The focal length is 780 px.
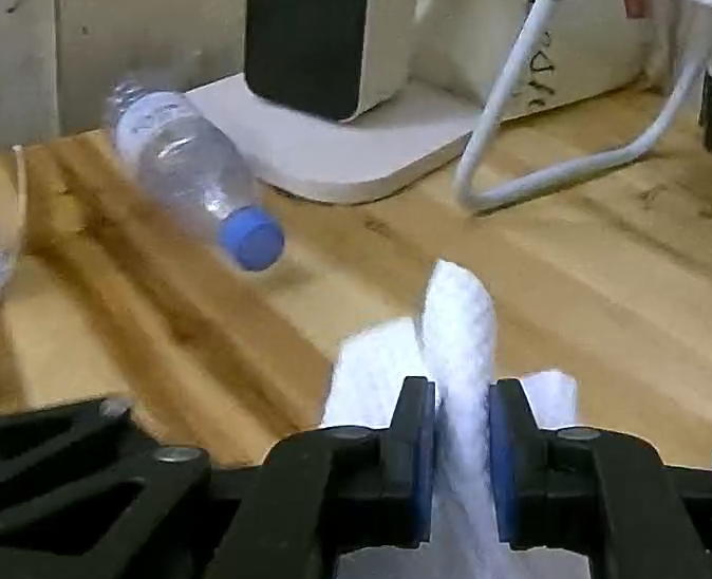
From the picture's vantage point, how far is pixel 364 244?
1.629ft

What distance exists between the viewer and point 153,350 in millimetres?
401

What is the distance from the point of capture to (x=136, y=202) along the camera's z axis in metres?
0.52

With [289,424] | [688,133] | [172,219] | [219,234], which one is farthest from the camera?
[688,133]

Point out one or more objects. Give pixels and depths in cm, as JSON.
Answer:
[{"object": "folded white paper towel", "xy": [462, 335], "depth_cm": 13.3}]

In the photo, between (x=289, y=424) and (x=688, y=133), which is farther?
(x=688, y=133)

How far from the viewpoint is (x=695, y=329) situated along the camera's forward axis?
435 millimetres

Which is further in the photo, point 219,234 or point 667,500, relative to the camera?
point 219,234

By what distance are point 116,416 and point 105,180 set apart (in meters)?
0.38

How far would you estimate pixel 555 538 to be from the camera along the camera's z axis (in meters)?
0.09

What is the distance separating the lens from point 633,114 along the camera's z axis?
716 mm

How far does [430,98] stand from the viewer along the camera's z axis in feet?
2.12

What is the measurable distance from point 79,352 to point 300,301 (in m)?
0.13

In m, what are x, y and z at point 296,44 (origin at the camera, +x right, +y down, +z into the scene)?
(-0.047, -0.181, 0.565)

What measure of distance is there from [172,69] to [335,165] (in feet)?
0.79

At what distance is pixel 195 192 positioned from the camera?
0.45 meters

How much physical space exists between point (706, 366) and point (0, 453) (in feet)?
1.20

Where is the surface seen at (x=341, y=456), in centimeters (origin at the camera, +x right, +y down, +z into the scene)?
(-0.2, 2.0, 9.2)
